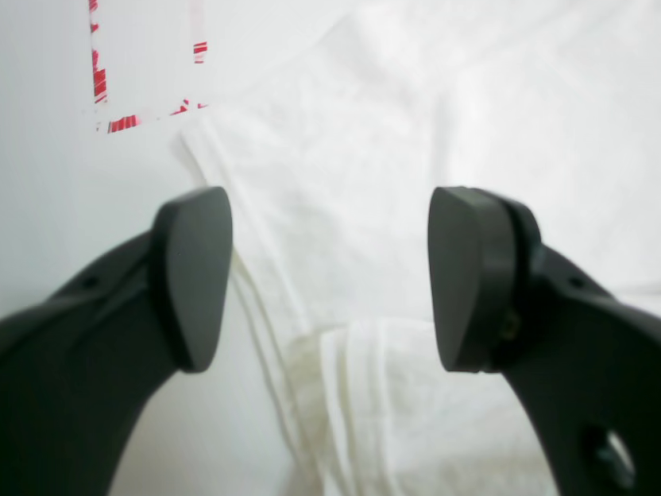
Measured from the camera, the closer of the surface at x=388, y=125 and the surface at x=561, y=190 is the surface at x=561, y=190.
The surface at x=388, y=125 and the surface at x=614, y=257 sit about 11.8 cm from each other.
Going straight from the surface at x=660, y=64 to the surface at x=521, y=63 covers 5.7 cm.
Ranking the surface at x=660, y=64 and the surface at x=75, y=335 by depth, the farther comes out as the surface at x=660, y=64.
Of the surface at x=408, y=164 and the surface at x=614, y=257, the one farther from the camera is the surface at x=408, y=164.
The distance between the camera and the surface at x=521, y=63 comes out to 20.0 cm.
